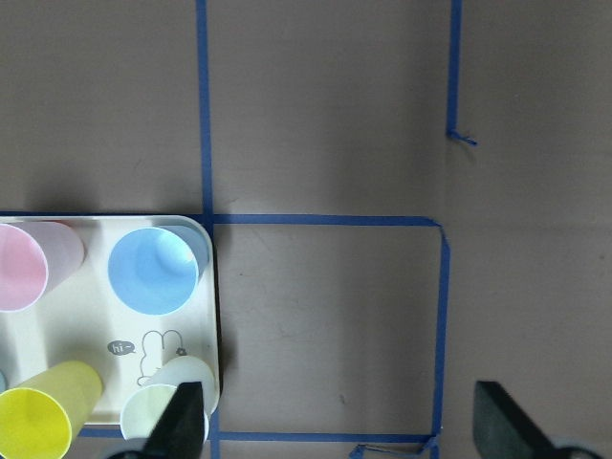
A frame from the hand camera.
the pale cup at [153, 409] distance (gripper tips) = 34 cm.
